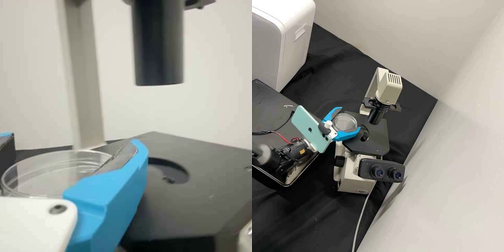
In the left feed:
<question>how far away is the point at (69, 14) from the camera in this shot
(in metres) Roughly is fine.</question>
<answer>Its depth is about 0.24 metres.</answer>
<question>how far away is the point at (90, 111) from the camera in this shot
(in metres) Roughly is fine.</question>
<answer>Its depth is about 0.28 metres.</answer>
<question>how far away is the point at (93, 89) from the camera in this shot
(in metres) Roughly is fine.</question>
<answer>Its depth is about 0.27 metres.</answer>
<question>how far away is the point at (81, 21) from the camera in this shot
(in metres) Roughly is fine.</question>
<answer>Its depth is about 0.25 metres.</answer>
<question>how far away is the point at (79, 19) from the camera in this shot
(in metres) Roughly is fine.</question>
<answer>Its depth is about 0.25 metres.</answer>
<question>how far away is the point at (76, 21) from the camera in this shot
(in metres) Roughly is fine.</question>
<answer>Its depth is about 0.25 metres.</answer>
